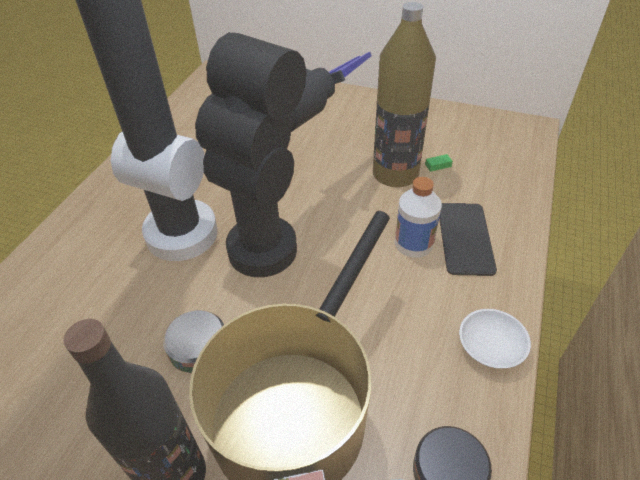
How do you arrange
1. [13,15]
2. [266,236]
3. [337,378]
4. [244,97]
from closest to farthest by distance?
1. [244,97]
2. [337,378]
3. [266,236]
4. [13,15]

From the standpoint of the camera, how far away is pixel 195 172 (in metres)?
0.781

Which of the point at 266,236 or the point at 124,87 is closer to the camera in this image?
the point at 124,87

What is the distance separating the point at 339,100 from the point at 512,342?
0.667 meters

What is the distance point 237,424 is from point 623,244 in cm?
186.9

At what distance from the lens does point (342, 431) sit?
647 millimetres

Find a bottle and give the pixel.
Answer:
[133, 410]

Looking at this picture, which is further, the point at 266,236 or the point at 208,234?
the point at 208,234

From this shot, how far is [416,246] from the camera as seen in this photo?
2.701 feet

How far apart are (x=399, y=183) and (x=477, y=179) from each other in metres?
0.148

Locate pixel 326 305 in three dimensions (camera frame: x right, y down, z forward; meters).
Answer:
(0.008, 0.080, 0.641)

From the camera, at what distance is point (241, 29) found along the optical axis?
120.4cm

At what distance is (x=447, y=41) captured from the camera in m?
1.059

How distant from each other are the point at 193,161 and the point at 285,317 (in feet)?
0.910

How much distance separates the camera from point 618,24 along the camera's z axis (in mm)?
3250

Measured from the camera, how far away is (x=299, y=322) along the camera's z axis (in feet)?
2.186

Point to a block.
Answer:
(438,162)

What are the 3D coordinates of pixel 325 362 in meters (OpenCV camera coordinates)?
(0.007, 0.167, 0.712)

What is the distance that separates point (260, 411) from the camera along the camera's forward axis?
26.29 inches
